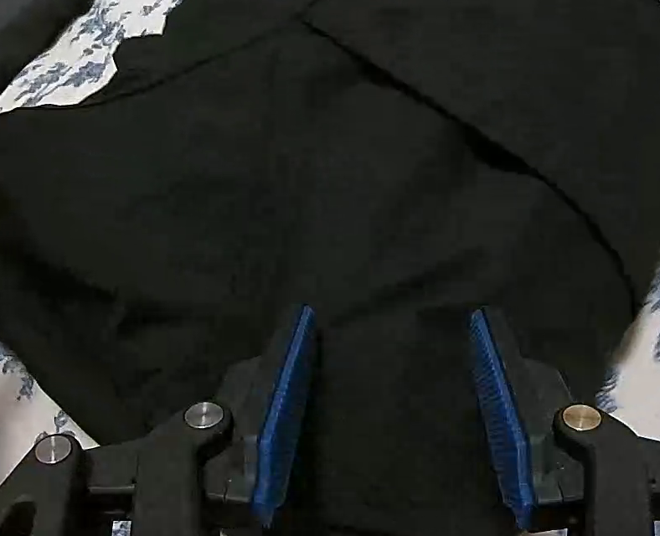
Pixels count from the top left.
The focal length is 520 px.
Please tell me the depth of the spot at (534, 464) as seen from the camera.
7.5 cm
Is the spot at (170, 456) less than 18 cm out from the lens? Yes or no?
yes
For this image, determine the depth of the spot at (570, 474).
7.2 cm
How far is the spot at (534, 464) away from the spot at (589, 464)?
0.9 cm
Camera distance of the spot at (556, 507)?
6.8 cm
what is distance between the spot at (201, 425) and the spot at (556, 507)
5.8 cm
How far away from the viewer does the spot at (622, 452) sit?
7.0 cm
